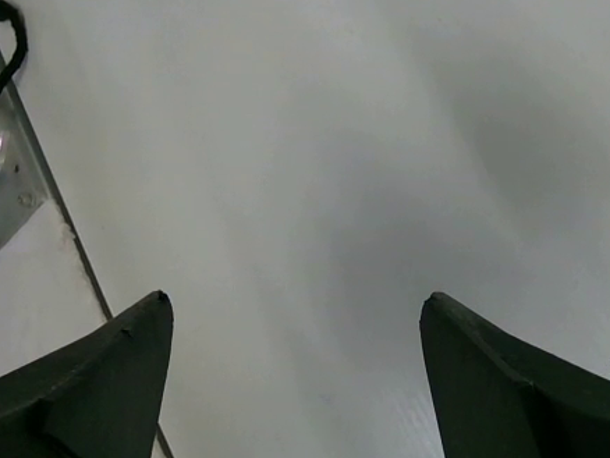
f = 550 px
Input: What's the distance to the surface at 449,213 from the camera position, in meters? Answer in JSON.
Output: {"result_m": 0.27}
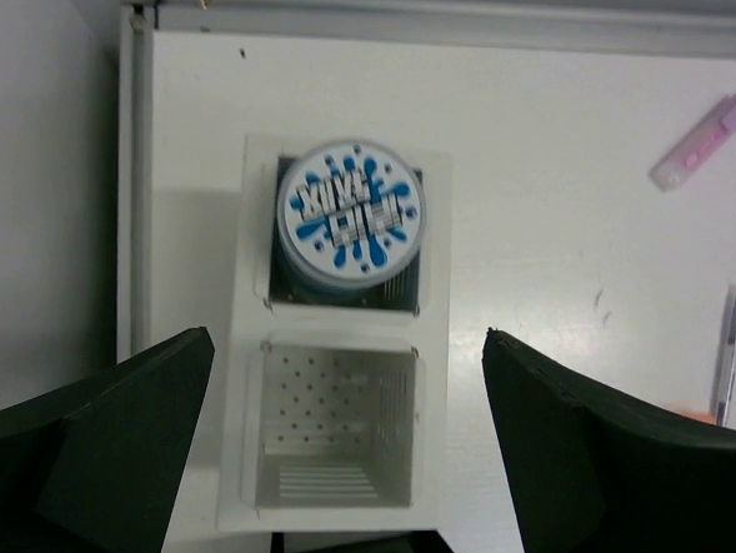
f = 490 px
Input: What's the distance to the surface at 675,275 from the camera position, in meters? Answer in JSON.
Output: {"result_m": 0.41}
